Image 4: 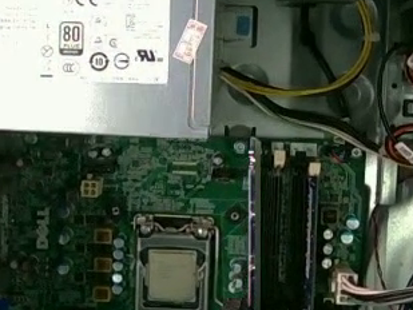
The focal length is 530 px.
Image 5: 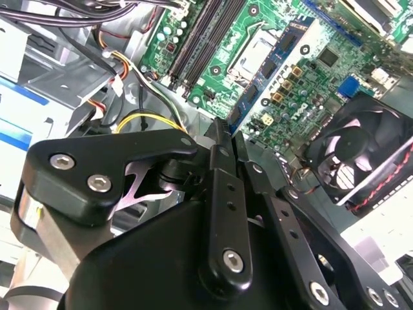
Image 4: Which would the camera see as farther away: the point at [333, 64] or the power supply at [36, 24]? The point at [333, 64].
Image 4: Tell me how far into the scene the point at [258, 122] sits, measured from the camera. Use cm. Around 33.8 cm.
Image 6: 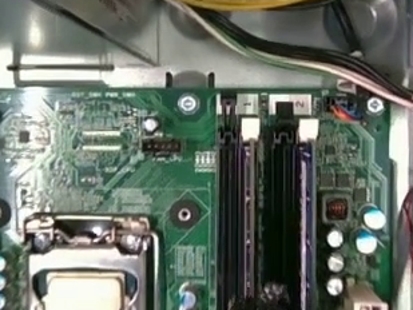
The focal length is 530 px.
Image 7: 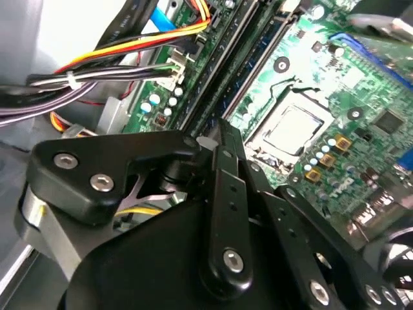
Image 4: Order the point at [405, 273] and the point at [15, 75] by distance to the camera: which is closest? The point at [15, 75].
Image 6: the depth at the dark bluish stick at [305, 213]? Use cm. Around 19.4 cm.
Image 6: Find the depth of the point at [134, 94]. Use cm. Around 20.8 cm.
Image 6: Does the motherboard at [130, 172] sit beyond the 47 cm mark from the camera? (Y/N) N.
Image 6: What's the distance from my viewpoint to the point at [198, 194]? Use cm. Around 20.9 cm.
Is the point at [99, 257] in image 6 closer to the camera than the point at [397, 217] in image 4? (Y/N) Y.
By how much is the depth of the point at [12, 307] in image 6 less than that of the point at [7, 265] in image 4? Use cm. 13.1 cm.
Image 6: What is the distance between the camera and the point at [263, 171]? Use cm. Around 19.8 cm.
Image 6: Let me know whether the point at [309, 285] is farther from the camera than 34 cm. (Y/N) N.
